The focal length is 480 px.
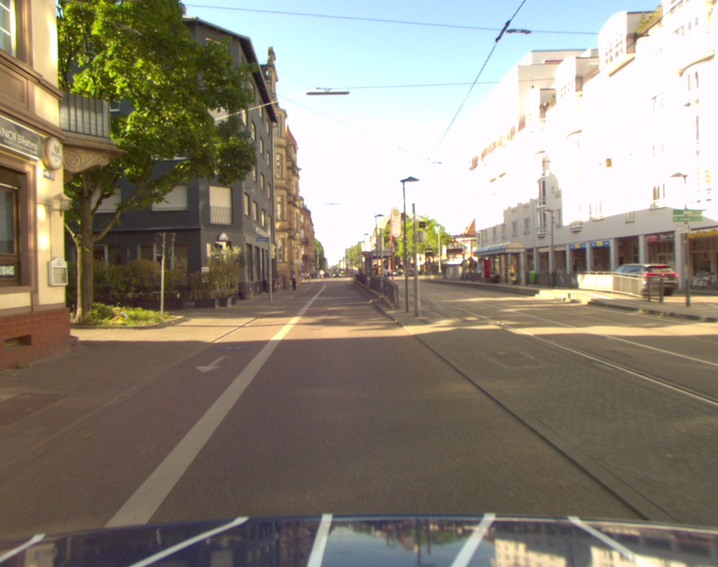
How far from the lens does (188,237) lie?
25.4 m

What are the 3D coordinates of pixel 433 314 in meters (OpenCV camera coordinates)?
(2.41, 1.05, 16.50)

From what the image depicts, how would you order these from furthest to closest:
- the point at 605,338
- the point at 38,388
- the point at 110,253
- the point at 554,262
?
1. the point at 554,262
2. the point at 110,253
3. the point at 605,338
4. the point at 38,388

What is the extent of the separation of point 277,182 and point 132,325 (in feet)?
104

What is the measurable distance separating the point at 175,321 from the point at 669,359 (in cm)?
1359

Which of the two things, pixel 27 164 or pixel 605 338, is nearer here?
pixel 27 164

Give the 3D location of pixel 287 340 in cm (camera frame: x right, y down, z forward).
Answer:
(-180, 138, 1160)

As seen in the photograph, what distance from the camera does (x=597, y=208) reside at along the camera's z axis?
3824 cm

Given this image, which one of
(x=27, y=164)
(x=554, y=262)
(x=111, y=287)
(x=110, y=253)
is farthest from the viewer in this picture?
(x=554, y=262)

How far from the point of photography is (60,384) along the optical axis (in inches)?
276

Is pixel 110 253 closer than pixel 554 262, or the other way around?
pixel 110 253

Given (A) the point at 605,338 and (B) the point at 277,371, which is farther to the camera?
(A) the point at 605,338

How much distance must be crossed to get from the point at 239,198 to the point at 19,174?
1975 centimetres

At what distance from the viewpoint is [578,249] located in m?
45.9

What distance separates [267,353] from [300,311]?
11.2 metres

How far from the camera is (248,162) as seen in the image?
53.9 ft

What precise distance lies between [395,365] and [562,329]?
6.83 m

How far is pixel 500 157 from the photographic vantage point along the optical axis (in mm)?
56532

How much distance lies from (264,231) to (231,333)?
73.4ft

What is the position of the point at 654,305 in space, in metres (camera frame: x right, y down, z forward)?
(10.91, 0.79, 18.78)

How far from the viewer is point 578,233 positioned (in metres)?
40.7

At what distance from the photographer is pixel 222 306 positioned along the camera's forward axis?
2253 centimetres

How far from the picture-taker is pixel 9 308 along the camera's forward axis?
7.46m
